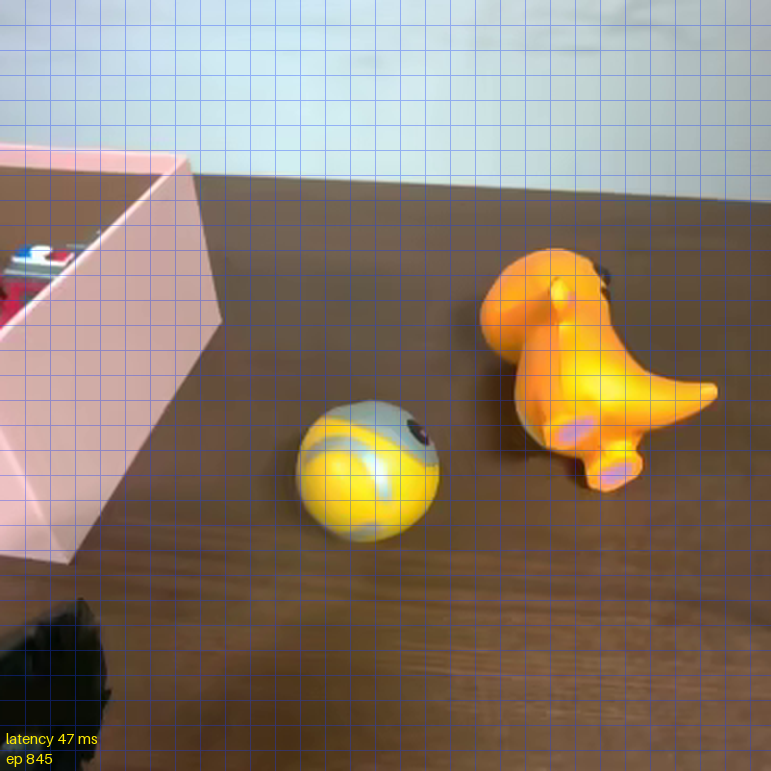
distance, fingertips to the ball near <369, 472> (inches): 7.3
